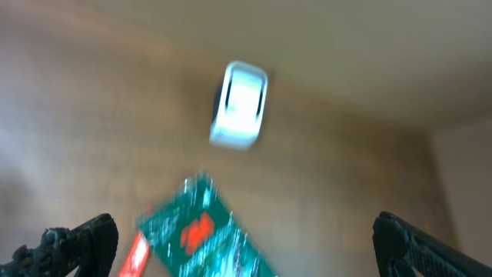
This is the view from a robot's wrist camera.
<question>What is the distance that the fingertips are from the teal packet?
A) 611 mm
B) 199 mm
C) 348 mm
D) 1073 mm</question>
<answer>C</answer>
